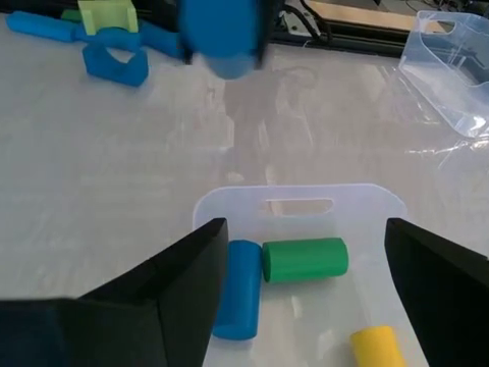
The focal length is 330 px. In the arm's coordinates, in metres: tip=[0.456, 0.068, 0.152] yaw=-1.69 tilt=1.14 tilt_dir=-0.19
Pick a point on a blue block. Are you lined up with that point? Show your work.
Blue block: pixel (238, 291)
Going straight down, the gripper lands: below the picture
Error right in the picture ≈ -0.016 m
Error up in the picture ≈ 0.036 m
Picture right, in the arm's axes = (cos(yaw), sin(yaw)) = (cos(-1.69), sin(-1.69)) = (-0.119, -0.993)
Picture up, in the arm's axes = (-sin(yaw), cos(yaw)) = (0.993, -0.119)
Move = error right × picture right + error up × picture up = -0.016 × (-0.119, -0.993) + 0.036 × (0.993, -0.119) = (0.038, 0.012) m
Goal = tip + move = (0.456, 0.068) + (0.038, 0.012) = (0.494, 0.080) m
Distance to move = √(0.038² + 0.012²) = 0.040 m
Lined up (within 0.02 m)? 0.040 ≥ 0.02, so no
